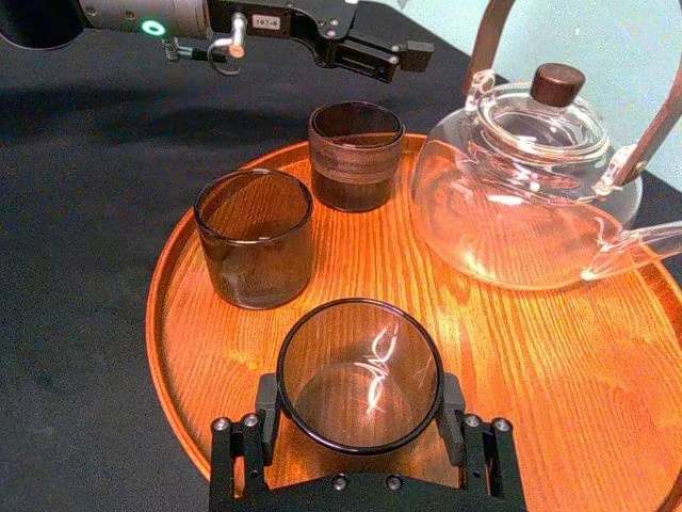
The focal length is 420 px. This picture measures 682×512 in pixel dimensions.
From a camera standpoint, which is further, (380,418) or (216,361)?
(216,361)

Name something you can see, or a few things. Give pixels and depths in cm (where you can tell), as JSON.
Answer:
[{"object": "tray", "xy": [171, 321], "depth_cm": 24.7}, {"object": "glass", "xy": [359, 376]}]

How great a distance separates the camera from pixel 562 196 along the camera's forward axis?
0.766 ft

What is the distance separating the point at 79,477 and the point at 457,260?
0.773 feet

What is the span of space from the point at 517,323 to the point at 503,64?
42.0cm

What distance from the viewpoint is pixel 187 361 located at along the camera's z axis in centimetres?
23.0

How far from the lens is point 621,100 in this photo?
1.349 ft

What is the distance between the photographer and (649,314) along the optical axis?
26.9 centimetres

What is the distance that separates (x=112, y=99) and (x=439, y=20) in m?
0.476

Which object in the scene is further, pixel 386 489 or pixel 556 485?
pixel 556 485

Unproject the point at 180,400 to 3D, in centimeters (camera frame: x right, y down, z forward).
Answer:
(-8.3, 7.1, 21.4)

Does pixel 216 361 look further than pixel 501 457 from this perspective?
Yes

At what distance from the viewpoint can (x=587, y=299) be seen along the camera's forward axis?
277mm

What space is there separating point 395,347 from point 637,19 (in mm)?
400

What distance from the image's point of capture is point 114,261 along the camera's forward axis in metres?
0.284

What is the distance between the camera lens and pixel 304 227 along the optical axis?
0.764ft

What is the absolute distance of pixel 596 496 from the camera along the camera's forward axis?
193mm

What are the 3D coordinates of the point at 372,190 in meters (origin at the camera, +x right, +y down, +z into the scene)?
(0.022, -0.054, 0.313)
